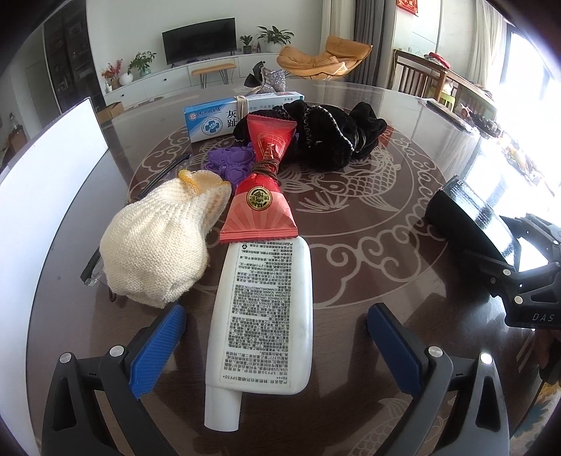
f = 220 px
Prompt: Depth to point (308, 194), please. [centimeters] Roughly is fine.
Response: 17 cm.

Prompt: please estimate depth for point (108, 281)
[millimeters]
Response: 94 mm.

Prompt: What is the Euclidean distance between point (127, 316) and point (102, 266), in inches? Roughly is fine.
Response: 2 in.

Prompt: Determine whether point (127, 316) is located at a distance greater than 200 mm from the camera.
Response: No.

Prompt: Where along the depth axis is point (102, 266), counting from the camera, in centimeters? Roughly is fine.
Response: 13 cm.

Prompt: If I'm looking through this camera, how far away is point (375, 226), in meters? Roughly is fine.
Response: 0.15 m.

